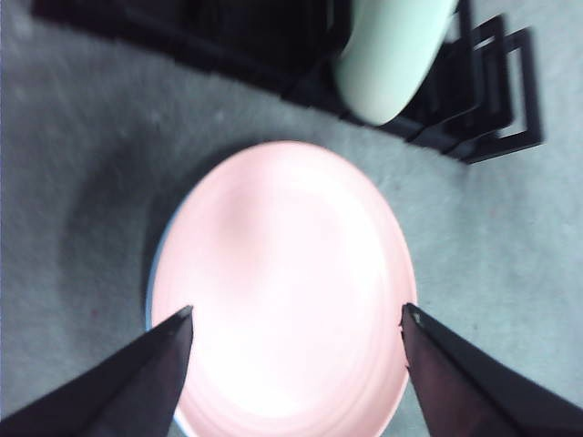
<question>Which is nearer to us in this shot, the spot at pixel (168, 330) or the spot at pixel (59, 371)?</question>
<answer>The spot at pixel (168, 330) is nearer the lens.</answer>
<question>With the spot at pixel (284, 41) as zero, what's the depth of the spot at pixel (513, 196)? Round it.</question>
<answer>by 19 cm</answer>
<question>Is the spot at pixel (164, 168) less than 31 cm from the camera?</question>
<answer>yes</answer>
